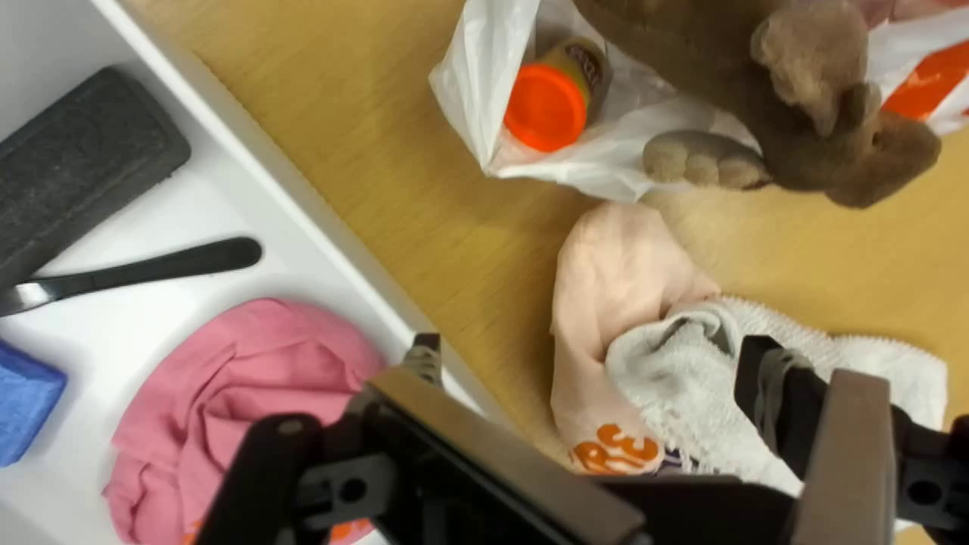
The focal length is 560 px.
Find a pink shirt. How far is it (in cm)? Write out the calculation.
Position in the image: (250, 386)
Endpoints: (107, 502), (341, 315)
Apparent size = √((341 − 107)² + (502 − 315)²) = 300 px
Real size ≈ 17.8 cm
Distance = focal length × real size ÷ apparent size = 560 × 17.8 ÷ 300 = 33.2 cm
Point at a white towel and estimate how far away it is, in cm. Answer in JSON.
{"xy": [696, 371], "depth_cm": 33.8}
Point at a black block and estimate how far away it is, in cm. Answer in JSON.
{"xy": [84, 160], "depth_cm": 28.3}
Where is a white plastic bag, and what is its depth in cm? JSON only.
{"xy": [484, 76], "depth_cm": 28.0}
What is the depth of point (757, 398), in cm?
15.1
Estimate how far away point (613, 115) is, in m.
0.328
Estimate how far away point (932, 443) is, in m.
0.113
